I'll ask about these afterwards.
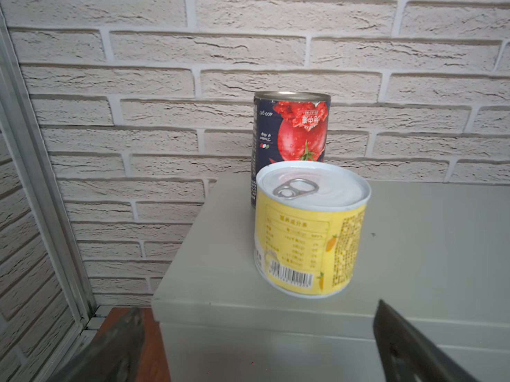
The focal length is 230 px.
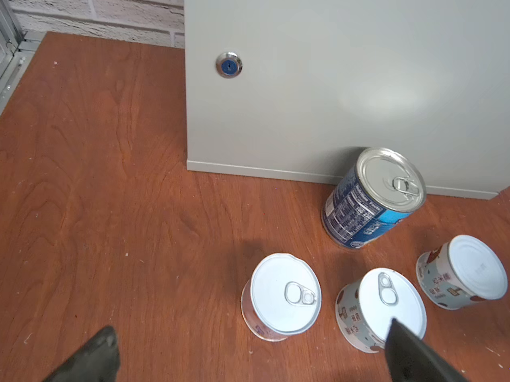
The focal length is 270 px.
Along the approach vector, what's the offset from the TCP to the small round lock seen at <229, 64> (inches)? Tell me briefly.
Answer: About 8.9 inches, forward only.
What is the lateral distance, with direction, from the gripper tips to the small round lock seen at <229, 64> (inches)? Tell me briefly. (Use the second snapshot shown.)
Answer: For the small round lock seen at <229, 64>: 0.8 inches to the left.
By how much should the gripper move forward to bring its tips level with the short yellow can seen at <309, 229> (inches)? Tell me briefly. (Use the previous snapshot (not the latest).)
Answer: About 1.8 inches.
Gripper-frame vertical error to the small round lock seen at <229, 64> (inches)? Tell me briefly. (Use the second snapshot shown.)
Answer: A correction of 2.6 inches up.
